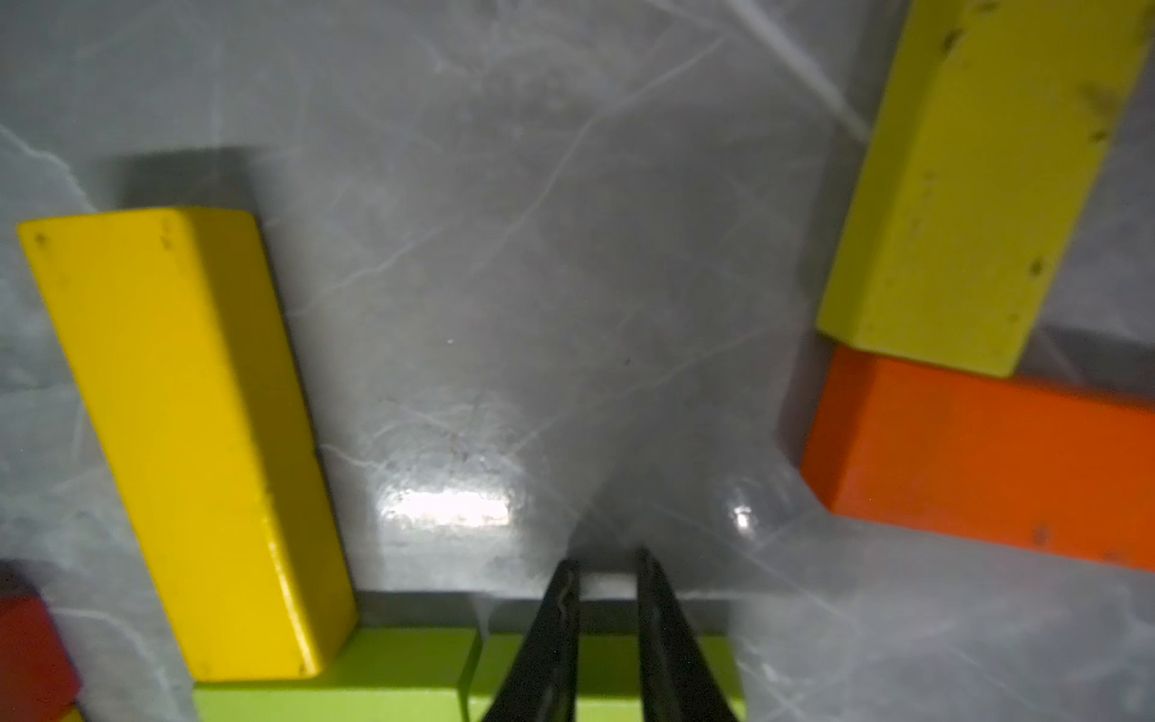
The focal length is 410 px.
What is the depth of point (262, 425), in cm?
7.8
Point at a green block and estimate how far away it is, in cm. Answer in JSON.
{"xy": [399, 675], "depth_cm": 9.1}
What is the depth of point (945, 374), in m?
0.072
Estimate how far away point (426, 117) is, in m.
0.076
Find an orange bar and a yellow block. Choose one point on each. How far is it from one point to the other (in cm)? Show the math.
Orange bar: at (1016, 462), depth ≈ 7.5 cm
Yellow block: at (154, 281), depth ≈ 6.9 cm
Offset across the image ≈ 15.6 cm
Depth offset = 7.5 - 6.9 = 0.6 cm
Total distance = √(offset across the image² + depth offset²) = √(15.6² + 0.6²) = 15.6 cm
